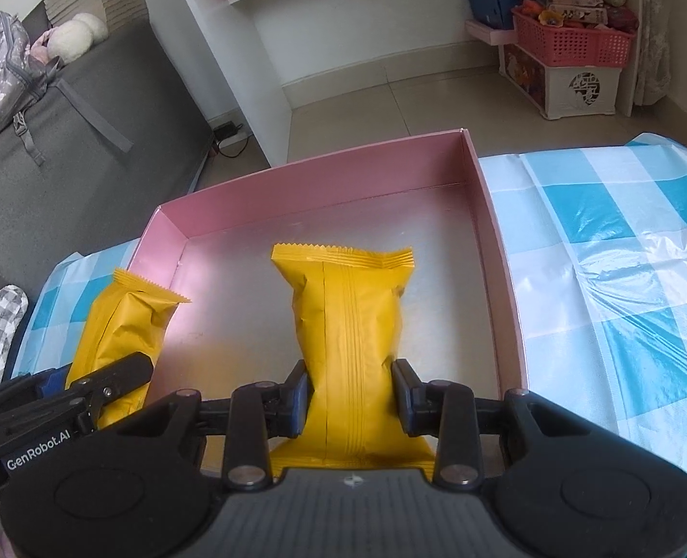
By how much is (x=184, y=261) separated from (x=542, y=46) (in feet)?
2.745

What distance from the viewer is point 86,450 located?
0.172ft

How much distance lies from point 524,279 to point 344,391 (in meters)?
0.131

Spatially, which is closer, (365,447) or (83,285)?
(365,447)

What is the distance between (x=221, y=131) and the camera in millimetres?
1036

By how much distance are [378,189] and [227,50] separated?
61.6 centimetres

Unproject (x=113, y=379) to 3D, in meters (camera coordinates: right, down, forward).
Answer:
(-0.118, 0.050, 0.151)

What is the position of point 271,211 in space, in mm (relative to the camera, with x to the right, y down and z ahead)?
(-55, -52, 270)

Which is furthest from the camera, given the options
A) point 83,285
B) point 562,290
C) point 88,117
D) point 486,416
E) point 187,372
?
point 88,117

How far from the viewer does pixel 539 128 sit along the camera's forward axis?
0.734m

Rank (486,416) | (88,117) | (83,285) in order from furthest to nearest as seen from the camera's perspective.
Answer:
(88,117)
(83,285)
(486,416)

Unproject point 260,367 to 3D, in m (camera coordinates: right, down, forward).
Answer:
(-0.050, 0.052, 0.206)

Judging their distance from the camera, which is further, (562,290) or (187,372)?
(187,372)

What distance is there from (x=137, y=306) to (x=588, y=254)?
26.9 cm

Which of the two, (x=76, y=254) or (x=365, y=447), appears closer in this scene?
(x=365, y=447)

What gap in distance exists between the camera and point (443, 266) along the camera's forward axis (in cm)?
20.7

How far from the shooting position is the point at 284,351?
20.7 centimetres

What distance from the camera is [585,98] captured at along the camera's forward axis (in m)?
0.676

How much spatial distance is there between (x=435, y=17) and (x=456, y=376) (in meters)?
1.106

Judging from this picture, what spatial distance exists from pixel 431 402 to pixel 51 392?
22.9 centimetres

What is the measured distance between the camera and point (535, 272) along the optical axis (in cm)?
18.7

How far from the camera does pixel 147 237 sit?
25.4 centimetres

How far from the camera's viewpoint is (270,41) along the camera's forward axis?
88.9 cm
